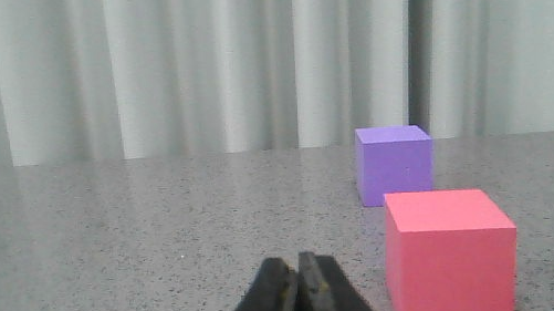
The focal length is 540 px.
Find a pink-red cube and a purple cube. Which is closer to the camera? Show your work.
Pink-red cube: pixel (451, 240), depth ≈ 28.0 cm
Purple cube: pixel (395, 155), depth ≈ 47.8 cm
Comparison: 28.0 < 47.8
Closer to the camera: pink-red cube
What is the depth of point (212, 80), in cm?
70.4
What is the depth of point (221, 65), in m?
0.688
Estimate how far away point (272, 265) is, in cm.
11.3
